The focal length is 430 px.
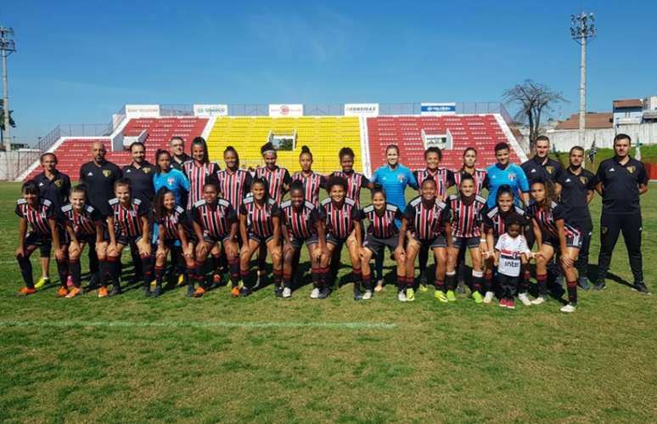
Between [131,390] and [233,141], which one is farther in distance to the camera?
[233,141]

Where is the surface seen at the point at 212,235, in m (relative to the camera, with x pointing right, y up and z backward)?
(-1.64, -0.34, -6.06)

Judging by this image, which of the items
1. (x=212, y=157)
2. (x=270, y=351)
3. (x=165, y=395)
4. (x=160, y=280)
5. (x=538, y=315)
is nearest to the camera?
(x=165, y=395)

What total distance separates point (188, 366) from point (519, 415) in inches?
104

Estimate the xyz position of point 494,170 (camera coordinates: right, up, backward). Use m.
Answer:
(2.44, 0.61, -6.30)

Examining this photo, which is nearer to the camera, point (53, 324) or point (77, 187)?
point (53, 324)

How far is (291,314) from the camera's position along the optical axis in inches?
199

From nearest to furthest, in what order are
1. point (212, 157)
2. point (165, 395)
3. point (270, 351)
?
point (165, 395) → point (270, 351) → point (212, 157)

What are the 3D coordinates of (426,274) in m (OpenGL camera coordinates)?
(1.58, -1.00, -6.88)

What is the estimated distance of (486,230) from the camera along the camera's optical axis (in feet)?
18.4

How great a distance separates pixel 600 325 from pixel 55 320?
6026 mm

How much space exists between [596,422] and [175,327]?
3.89m

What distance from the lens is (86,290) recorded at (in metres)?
6.02

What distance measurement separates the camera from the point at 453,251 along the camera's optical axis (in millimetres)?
5602

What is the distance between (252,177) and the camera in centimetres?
656

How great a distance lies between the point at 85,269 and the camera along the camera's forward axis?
7.36 m

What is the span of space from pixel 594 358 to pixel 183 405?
11.5 ft

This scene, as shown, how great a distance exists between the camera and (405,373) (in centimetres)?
359

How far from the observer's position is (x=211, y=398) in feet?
10.5

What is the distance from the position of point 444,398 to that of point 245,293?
328 cm

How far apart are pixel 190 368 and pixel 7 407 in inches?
50.3

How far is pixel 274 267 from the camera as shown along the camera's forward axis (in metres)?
5.84

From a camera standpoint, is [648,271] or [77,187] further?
[648,271]
